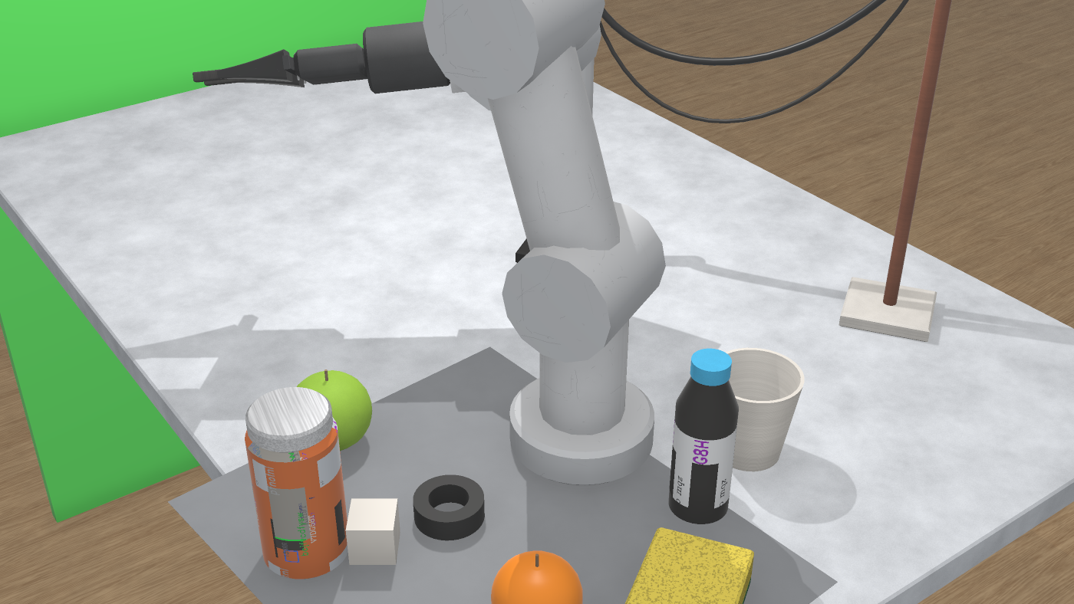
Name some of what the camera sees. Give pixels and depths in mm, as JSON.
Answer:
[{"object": "cube", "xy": [373, 531], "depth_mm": 940}, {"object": "bottle", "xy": [703, 441], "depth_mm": 952}]

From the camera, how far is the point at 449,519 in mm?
974

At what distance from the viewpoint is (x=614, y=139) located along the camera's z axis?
1.591 meters

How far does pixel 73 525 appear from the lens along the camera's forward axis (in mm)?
1898

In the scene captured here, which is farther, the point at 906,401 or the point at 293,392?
the point at 906,401

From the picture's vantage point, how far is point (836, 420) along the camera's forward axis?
110.9 cm

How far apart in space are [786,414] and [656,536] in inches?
6.28

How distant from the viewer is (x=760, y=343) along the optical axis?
120.9cm

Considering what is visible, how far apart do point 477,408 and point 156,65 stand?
0.823 metres

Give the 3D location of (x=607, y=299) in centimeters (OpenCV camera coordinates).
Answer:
(5.2, -0.2, 93.3)

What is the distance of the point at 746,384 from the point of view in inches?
42.29

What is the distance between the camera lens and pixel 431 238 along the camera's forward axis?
1379 millimetres

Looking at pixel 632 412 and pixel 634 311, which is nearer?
pixel 634 311

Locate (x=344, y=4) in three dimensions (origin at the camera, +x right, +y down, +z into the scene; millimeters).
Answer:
(-274, -425, 1803)

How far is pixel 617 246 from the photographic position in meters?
0.965

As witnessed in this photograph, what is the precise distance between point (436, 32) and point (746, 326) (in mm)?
490

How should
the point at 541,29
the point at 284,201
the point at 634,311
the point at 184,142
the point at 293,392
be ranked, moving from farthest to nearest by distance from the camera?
the point at 184,142 → the point at 284,201 → the point at 634,311 → the point at 293,392 → the point at 541,29

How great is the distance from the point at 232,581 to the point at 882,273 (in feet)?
3.351
